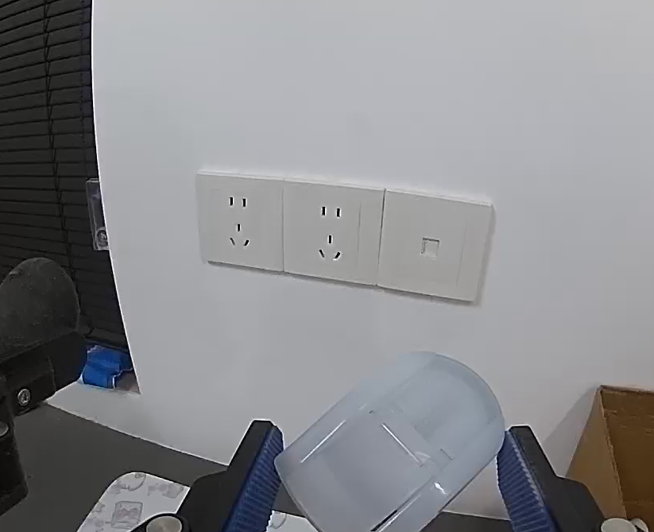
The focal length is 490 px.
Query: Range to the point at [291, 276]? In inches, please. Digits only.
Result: 16.9
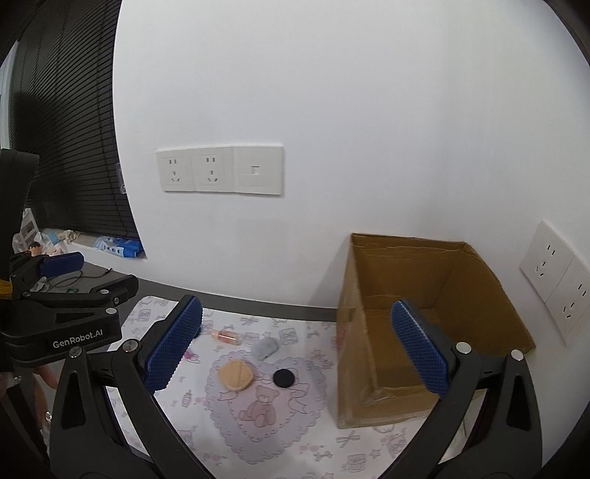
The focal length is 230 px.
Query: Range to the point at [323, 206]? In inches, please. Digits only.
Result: 15.3
